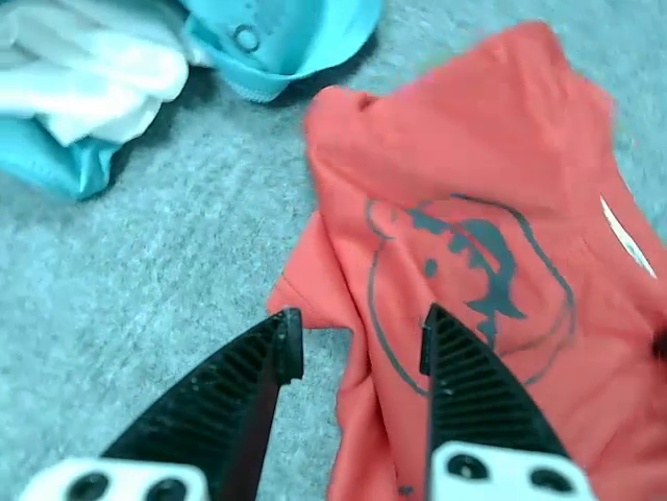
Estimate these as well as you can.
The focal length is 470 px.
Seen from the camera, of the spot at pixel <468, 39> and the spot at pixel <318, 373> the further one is the spot at pixel <468, 39>.
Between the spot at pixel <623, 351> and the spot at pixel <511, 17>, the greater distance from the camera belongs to the spot at pixel <511, 17>.
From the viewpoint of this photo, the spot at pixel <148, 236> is 9.1 in away.
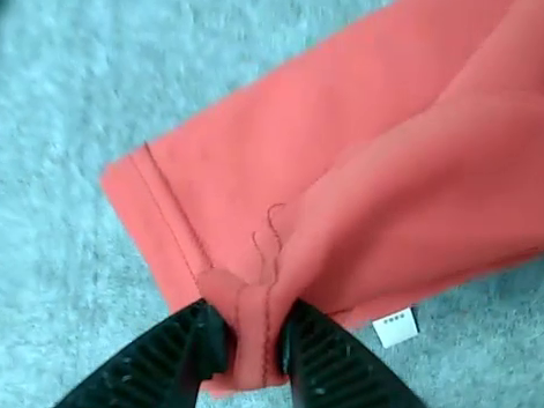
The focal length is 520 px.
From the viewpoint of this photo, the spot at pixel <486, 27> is 7.2 in away.
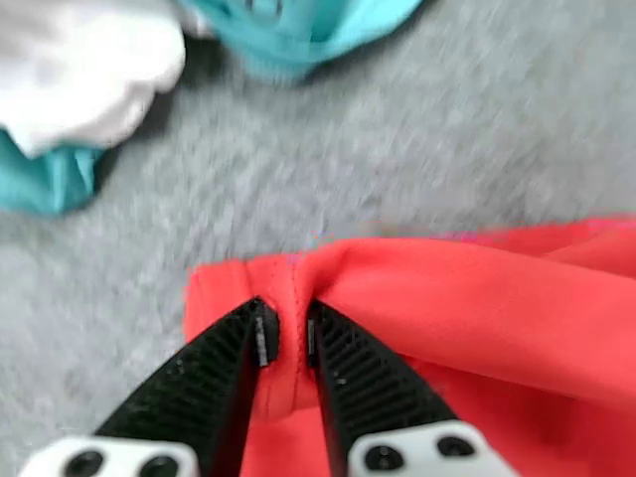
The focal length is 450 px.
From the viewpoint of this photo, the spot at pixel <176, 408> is 3.4 in away.
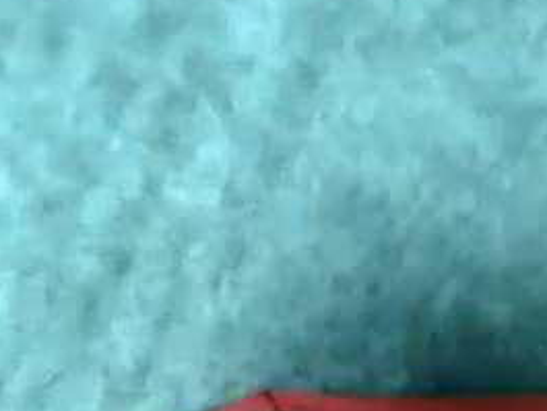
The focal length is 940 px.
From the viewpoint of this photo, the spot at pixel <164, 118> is 4.1 in away.
